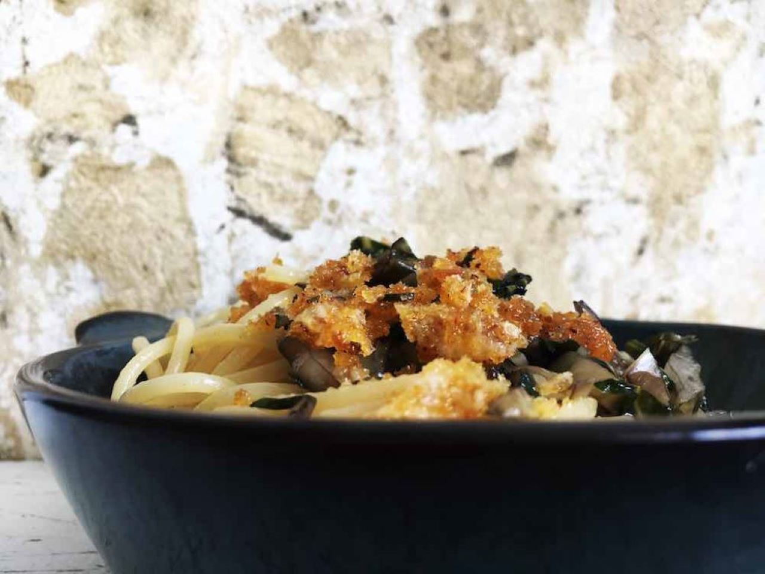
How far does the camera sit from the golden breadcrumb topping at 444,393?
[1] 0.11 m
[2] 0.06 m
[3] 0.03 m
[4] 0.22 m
4

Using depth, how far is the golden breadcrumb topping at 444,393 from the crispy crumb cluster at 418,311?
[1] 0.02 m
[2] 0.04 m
2

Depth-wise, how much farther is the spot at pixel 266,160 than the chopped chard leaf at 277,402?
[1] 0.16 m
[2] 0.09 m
1

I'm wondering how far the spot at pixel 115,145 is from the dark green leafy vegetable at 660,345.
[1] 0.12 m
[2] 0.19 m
2

